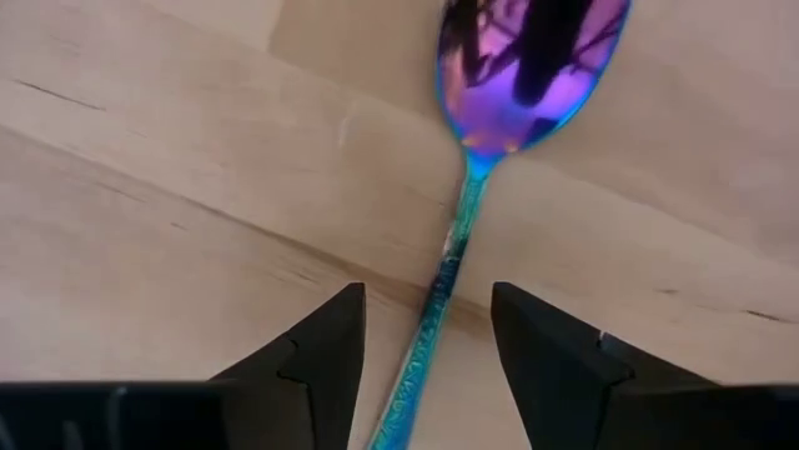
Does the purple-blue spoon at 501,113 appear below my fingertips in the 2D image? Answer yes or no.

no

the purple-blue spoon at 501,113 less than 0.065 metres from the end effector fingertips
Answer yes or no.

yes

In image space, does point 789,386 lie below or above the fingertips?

below

